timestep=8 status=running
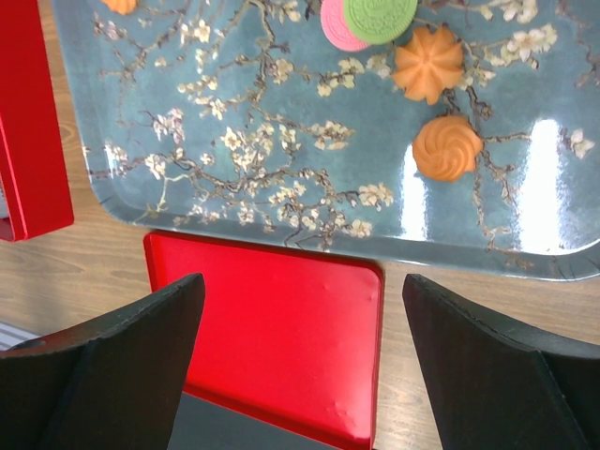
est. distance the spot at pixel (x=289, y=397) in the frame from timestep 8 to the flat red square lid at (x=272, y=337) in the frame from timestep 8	7 centimeters.
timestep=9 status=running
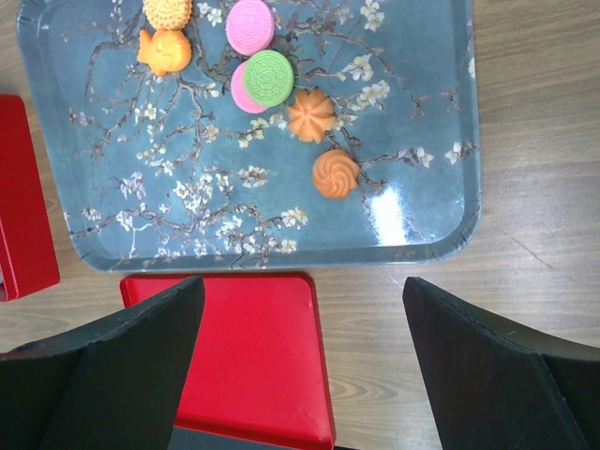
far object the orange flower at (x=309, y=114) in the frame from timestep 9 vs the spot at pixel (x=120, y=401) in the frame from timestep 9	The orange flower at (x=309, y=114) in the frame from timestep 9.
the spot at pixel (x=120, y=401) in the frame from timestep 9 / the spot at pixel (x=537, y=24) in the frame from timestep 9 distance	31 centimeters.
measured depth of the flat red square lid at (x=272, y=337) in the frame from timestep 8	36 centimeters.
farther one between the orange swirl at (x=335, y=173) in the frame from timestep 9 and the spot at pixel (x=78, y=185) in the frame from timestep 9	The spot at pixel (x=78, y=185) in the frame from timestep 9.
